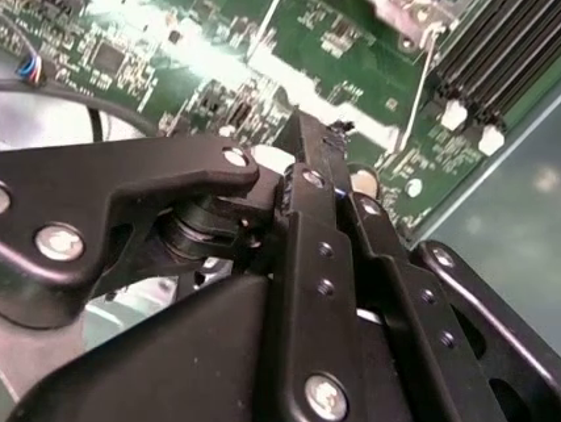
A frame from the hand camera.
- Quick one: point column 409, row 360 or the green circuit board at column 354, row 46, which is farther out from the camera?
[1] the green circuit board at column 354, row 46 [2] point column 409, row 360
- 1
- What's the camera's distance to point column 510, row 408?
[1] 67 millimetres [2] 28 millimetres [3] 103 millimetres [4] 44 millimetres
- 3
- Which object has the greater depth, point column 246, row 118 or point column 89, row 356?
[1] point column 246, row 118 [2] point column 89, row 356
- 1
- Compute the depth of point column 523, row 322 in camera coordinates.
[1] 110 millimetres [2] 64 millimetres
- 1
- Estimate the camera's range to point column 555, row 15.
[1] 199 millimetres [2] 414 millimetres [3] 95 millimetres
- 1
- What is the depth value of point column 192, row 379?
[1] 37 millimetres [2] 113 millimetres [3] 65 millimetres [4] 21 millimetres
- 3
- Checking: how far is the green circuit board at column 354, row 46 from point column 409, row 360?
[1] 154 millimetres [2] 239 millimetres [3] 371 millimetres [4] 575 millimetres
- 1
